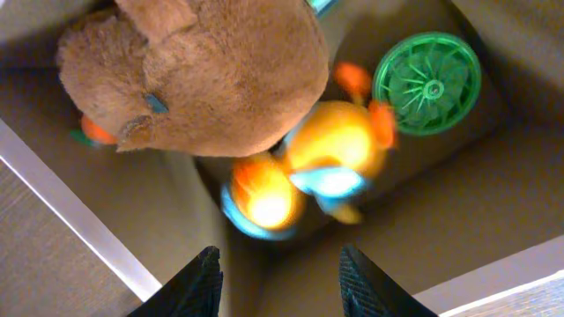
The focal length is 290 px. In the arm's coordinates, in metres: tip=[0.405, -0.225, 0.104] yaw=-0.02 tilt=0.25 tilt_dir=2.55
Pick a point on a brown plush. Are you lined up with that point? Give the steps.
Brown plush: at (226, 56)
Going straight down, the gripper lands at: (305, 187)
Offset right in the image ≈ -0.029 m
Offset up in the image ≈ 0.064 m
Image right, in the arm's axes = (cos(yaw), sin(yaw)) = (cos(-0.02), sin(-0.02)) = (1.000, -0.020)
Image up, in the arm's axes = (-sin(yaw), cos(yaw)) = (0.020, 1.000)
Move = offset right * image right + offset up * image up = -0.029 * (1.000, -0.020) + 0.064 * (0.020, 1.000) = (-0.028, 0.065) m
Target = tip + move = (0.405, -0.225) + (-0.028, 0.065) = (0.377, -0.160) m
Length of the move = sqrt((-0.028)^2 + 0.065^2) = 0.071 m
Lined up (within 0.02 m)? 0.071 >= 0.02, so no
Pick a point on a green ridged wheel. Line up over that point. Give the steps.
Green ridged wheel: at (427, 76)
Going straight down, the gripper lands at: (305, 187)
Offset right in the image ≈ 0.058 m
Offset up in the image ≈ 0.057 m
Image right, in the arm's axes = (cos(yaw), sin(yaw)) = (cos(-0.02), sin(-0.02)) = (1.000, -0.020)
Image up, in the arm's axes = (-sin(yaw), cos(yaw)) = (0.020, 1.000)
Move = offset right * image right + offset up * image up = 0.058 * (1.000, -0.020) + 0.057 * (0.020, 1.000) = (0.059, 0.056) m
Target = tip + move = (0.405, -0.225) + (0.059, 0.056) = (0.464, -0.169) m
Length of the move = sqrt(0.059^2 + 0.056^2) = 0.081 m
Already lined up (within 0.02 m)? 0.081 >= 0.02, so no
